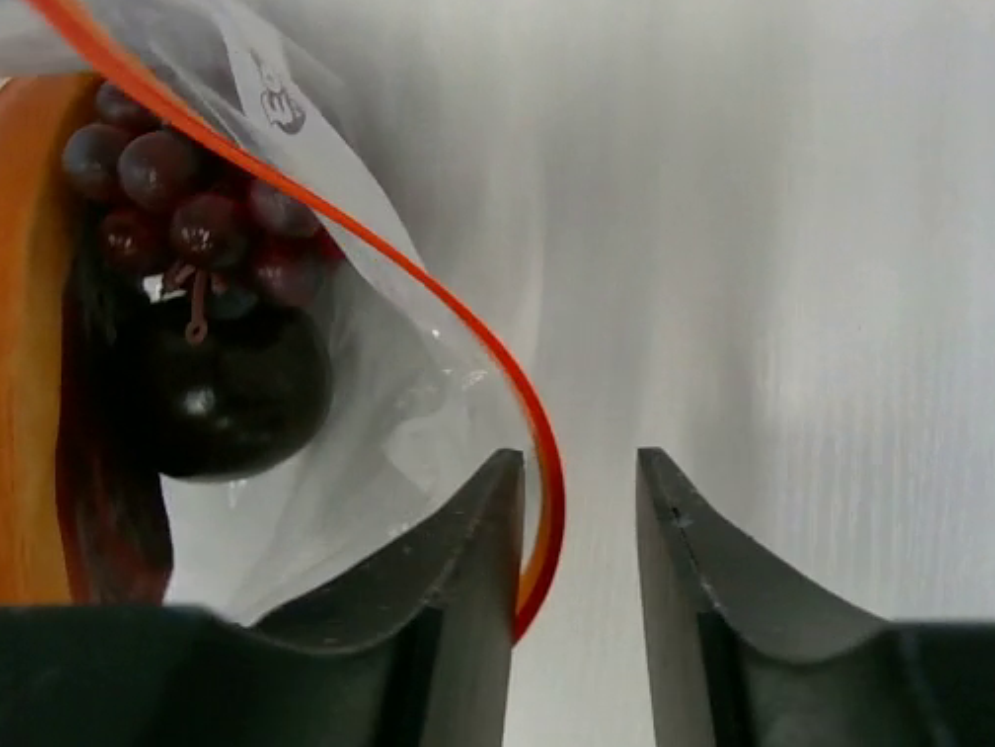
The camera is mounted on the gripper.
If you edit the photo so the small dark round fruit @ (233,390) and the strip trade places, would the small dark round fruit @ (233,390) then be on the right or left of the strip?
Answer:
Right
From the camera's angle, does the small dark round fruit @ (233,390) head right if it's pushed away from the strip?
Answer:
No
